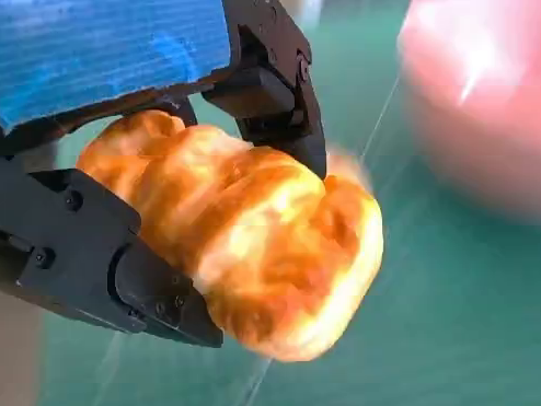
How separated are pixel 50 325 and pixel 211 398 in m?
0.107

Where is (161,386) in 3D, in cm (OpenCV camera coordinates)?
(-5.9, 9.9, 22.9)

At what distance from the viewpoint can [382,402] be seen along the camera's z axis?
0.228 meters

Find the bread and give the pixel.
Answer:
[253, 244]

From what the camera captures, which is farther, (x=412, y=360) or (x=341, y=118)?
(x=341, y=118)

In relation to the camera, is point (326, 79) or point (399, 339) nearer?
point (399, 339)

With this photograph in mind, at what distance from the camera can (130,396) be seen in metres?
0.225

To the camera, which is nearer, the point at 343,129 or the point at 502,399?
the point at 502,399

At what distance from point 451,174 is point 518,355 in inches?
5.79

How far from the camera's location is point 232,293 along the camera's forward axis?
0.108 meters

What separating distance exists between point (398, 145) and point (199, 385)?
25.6 centimetres

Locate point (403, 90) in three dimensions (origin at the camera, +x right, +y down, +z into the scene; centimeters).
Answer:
(13.3, -11.4, 43.9)

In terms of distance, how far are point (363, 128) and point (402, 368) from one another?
219mm

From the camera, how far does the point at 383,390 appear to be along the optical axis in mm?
233

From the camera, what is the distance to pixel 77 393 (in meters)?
0.224

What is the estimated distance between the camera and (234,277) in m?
0.109

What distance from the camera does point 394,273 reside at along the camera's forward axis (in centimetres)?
28.5

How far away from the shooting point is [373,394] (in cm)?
23.1
